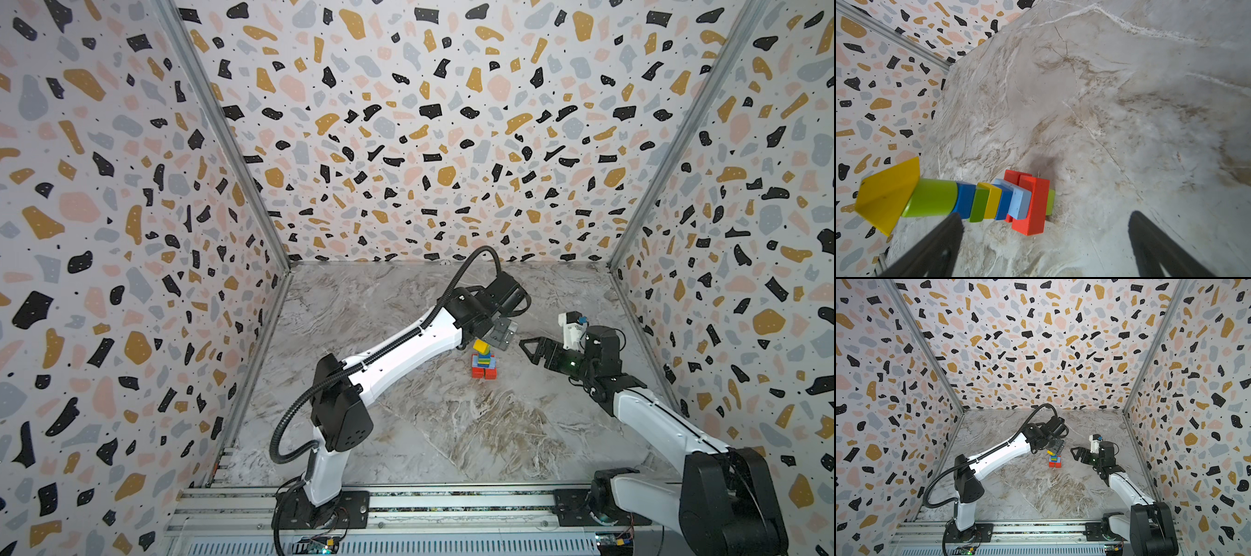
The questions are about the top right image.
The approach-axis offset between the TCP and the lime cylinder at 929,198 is 1.7 in.
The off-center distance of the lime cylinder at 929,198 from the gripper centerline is 3.8 in left.
